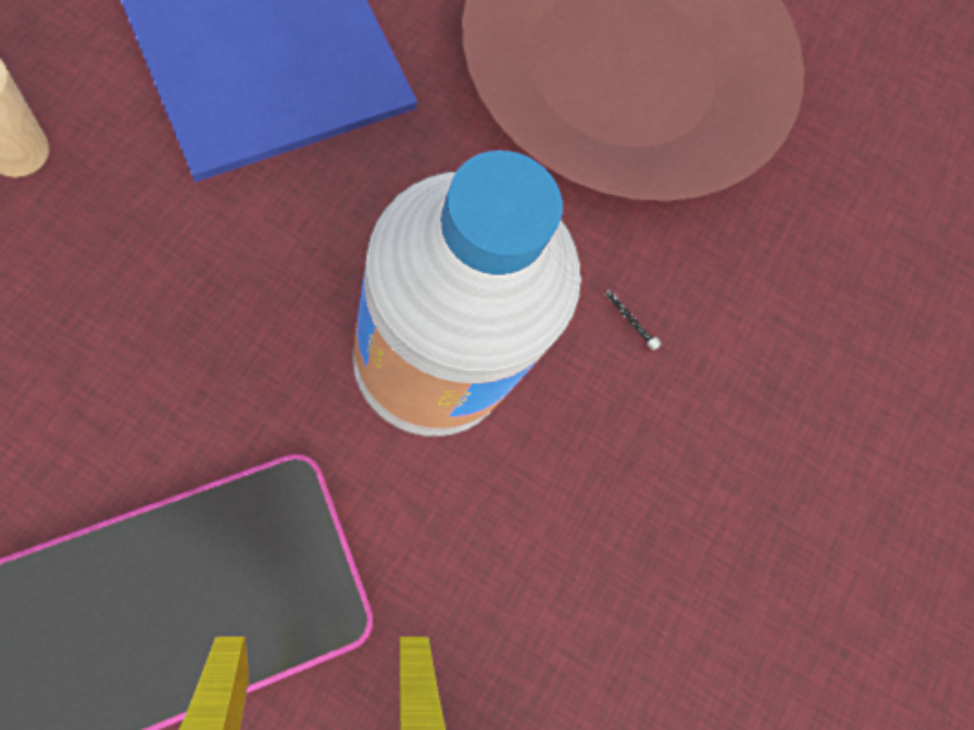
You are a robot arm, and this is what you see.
Question: Left or right of the gripper: the bolt?
Answer: right

Question: distance left right from fingers to the phone in cm? Round it. Leave out the unit. Use signs: + is right.
Answer: -8

Question: Is the plate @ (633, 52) to your left, gripper-wise?
Answer: no

Question: How far left or right, up or down, and forward or back must the fingertips move to reach the tile in cm? Round it. Leave out the unit. Count right and down and forward as positive.
Answer: (-5, -6, +30)

Question: is the bottle more right than the gripper fingers
Answer: yes

Question: how much do i slide the jaws over and up or down so they're lined up on pixel (551, 92)
[cm] Round it. Leave out the unit. Count right and down as positive.
Answer: (+9, -4)

Question: Going 10 centimetres along the direction the fingers point: short of the bolt still?
Answer: yes

Question: Camera view: pixel (899, 507) left or right of the gripper?
Answer: right

